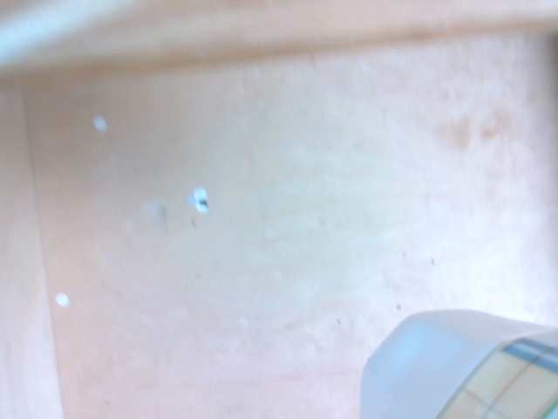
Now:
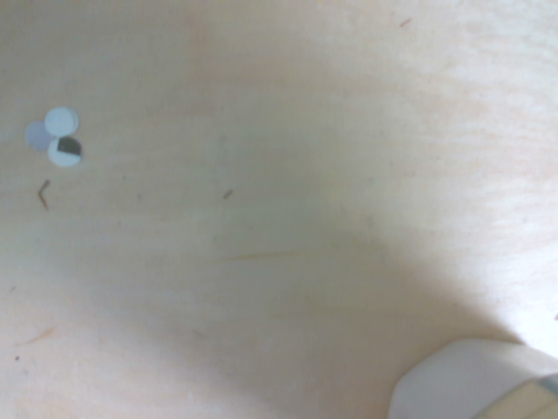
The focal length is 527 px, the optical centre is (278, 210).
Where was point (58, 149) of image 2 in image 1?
[198, 203]
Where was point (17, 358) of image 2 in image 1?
[185, 287]
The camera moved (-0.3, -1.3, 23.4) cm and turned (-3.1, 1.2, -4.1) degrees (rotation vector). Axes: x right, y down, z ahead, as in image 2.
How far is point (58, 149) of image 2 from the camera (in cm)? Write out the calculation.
Match in image 1: (198, 203)
Lens distortion: small
Corrected for the turn = (198, 203) rotated by (3.1, -1.2, 4.1) degrees = (188, 168)
Shift in x = 188 − 58 = 130 px
Pixels from centre = 188 − 278 = -90 px
Depth = (focal length × move right − pixels from centre × move ahead) / shift = (527 × (-0.3) − (-90) × 23.4) / 130 = (-158.1 − (-2106)) / 130 = 1947.9 / 130 = 15.0 cm
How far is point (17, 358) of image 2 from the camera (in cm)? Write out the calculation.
Match in image 1: (185, 287)
Lens distortion: small
Corrected for the turn = (185, 287) rotated by (3.1, -1.2, 4.1) degrees = (170, 251)
Shift in x = 170 − 17 = 153 px
Pixels from centre = 170 − 278 = -108 px
Depth = (focal length × move right − pixels from centre × move ahead) / shift = (527 × (-0.3) − (-108) × 23.4) / 153 = (-158.1 − (-2527.2)) / 153 = 2369.1 / 153 = 15.5 cm
